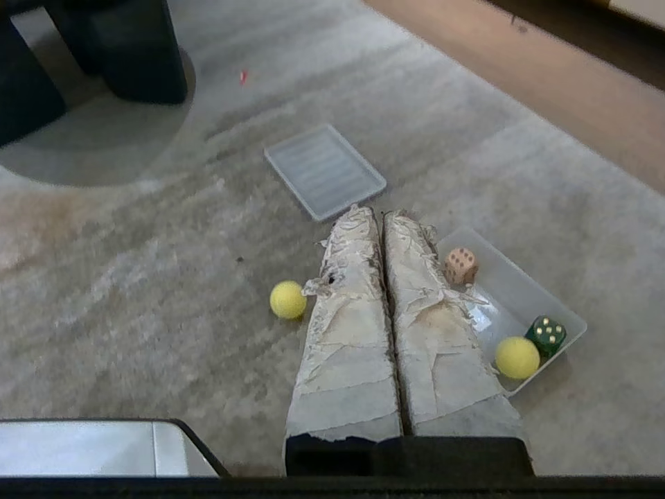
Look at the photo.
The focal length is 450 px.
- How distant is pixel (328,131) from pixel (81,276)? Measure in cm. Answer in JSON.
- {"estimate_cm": 65.3}
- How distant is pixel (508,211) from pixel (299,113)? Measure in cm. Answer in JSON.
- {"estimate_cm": 59.8}
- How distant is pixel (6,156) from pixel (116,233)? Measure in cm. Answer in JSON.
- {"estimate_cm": 50.1}
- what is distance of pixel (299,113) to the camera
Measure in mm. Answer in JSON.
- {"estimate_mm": 1184}
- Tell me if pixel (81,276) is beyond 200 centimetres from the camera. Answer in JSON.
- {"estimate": false}
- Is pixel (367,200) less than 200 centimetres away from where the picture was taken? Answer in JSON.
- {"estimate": true}
